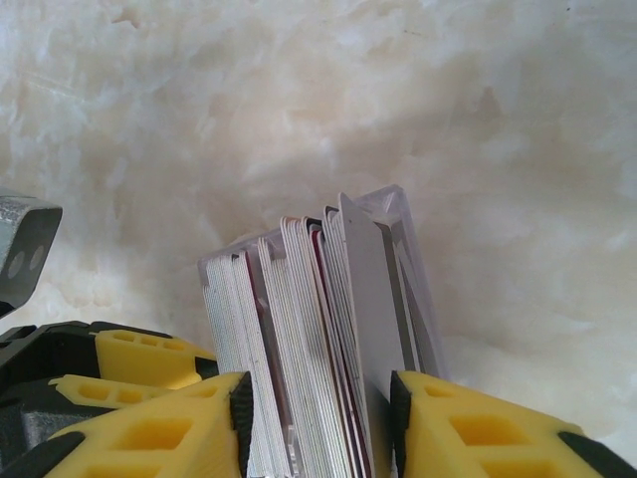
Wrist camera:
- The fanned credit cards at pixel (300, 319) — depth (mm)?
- It's 118 mm away.
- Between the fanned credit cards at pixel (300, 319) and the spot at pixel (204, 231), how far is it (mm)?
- Roughly 132 mm.
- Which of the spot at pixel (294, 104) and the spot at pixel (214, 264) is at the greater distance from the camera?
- The spot at pixel (294, 104), by depth.
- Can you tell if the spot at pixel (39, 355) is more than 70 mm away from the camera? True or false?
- true
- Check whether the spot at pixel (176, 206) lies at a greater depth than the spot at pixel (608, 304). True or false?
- true
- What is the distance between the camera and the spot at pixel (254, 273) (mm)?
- Somewhere near 145 mm.
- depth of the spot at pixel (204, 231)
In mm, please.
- Approximately 231 mm.
